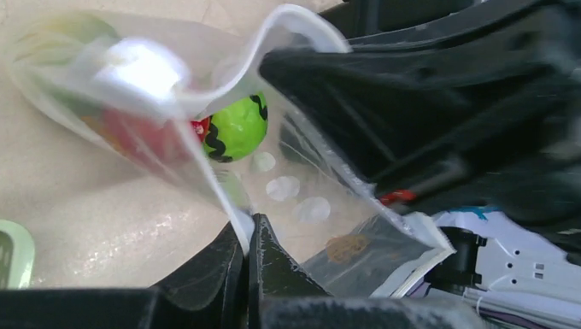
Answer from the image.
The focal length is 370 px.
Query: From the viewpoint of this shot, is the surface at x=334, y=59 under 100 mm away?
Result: No
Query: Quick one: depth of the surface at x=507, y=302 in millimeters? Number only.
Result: 789
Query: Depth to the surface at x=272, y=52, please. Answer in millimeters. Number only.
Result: 174
